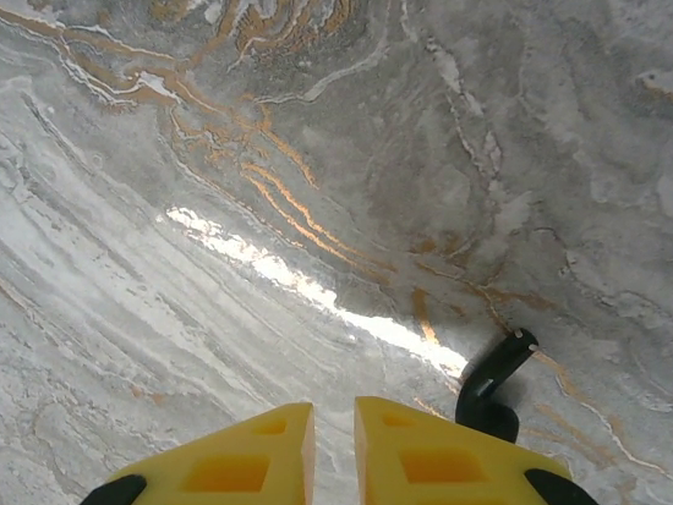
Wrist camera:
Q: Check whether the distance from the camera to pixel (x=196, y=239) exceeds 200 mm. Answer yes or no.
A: No.
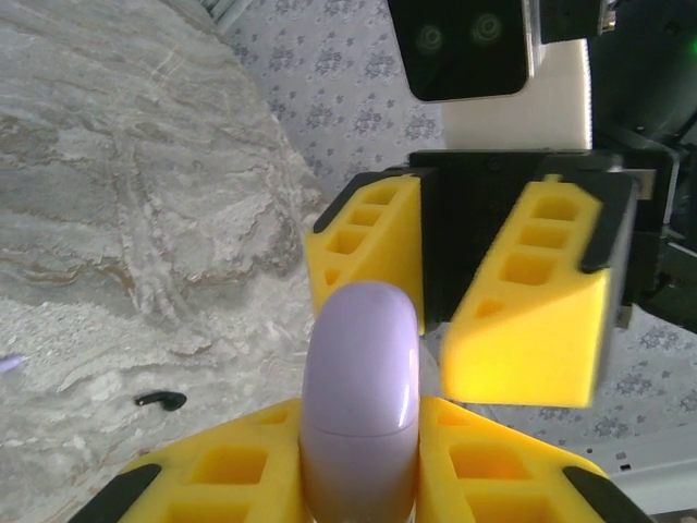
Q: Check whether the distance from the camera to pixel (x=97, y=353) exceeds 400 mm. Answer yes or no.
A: No.
